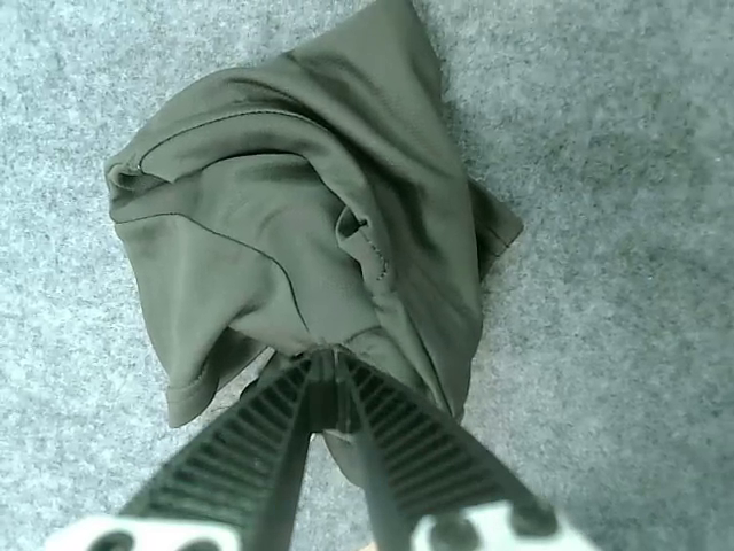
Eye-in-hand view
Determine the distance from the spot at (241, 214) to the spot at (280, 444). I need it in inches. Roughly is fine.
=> roughly 5 in
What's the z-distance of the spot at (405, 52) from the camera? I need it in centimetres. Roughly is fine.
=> roughly 21 cm
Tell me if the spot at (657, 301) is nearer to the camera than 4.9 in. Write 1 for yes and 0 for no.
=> 0
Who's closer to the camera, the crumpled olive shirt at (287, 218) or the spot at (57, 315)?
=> the crumpled olive shirt at (287, 218)
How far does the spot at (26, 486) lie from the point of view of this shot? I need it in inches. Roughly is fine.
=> roughly 11 in
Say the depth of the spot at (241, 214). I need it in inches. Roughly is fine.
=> roughly 8 in
